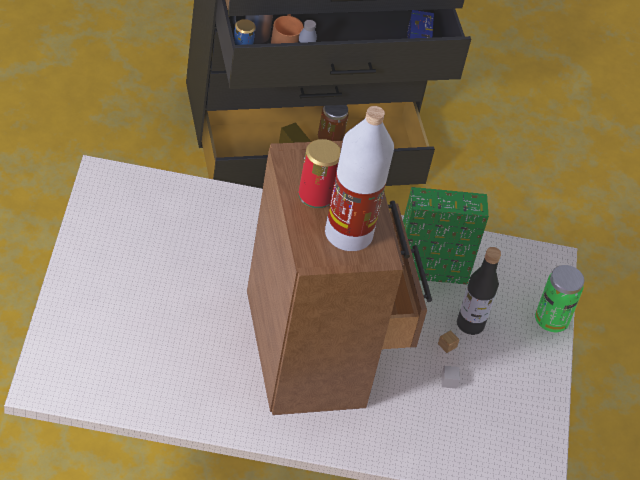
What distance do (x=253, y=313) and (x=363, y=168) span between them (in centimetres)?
66.2

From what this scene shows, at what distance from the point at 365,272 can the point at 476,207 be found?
1.651 ft

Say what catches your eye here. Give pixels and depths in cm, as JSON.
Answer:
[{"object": "can", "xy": [319, 173], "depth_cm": 305.0}, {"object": "bottle", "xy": [360, 183], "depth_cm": 293.5}]

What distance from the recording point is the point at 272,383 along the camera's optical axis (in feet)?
10.85

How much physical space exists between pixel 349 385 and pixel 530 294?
0.53m

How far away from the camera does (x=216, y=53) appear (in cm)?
467.5

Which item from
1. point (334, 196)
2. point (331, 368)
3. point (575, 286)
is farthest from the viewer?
point (575, 286)

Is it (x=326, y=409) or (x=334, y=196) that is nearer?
(x=334, y=196)

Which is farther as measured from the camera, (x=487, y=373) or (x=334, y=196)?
(x=487, y=373)

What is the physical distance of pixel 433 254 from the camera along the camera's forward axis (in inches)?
139.86

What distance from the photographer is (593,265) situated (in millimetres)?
4878

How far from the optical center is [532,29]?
5499 millimetres

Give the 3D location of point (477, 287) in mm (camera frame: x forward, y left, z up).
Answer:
(3436, -316, -95)

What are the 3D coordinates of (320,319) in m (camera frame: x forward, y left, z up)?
(3.130, -0.001, -0.145)

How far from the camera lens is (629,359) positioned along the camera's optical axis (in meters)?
4.67

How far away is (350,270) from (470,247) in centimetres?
55.7

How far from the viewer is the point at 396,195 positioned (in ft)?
16.25

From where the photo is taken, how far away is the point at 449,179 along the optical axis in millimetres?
5023
